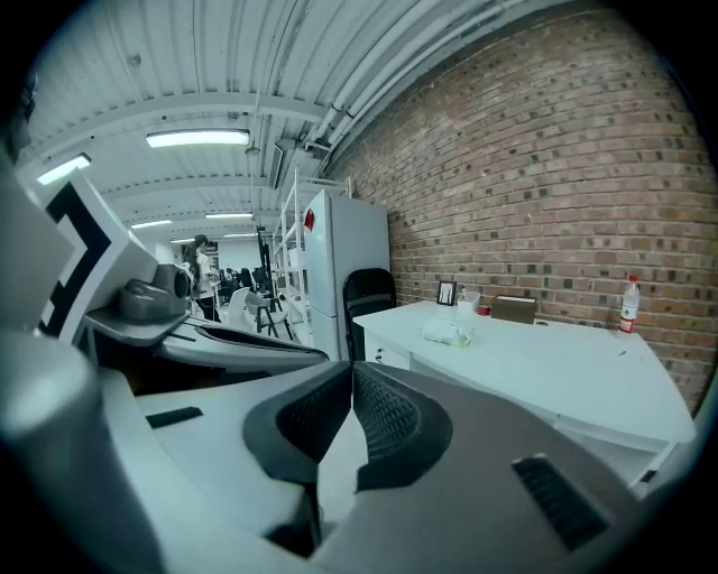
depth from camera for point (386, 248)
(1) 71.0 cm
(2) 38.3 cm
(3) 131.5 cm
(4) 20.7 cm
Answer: 3
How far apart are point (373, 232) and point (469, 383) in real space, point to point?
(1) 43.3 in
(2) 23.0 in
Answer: 1
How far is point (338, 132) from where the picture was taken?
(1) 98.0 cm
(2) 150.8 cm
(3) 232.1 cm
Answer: 2
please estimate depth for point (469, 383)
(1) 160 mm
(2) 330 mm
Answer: 2
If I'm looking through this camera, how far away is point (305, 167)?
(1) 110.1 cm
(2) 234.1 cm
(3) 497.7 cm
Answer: 2
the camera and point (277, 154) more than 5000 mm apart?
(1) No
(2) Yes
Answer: 1
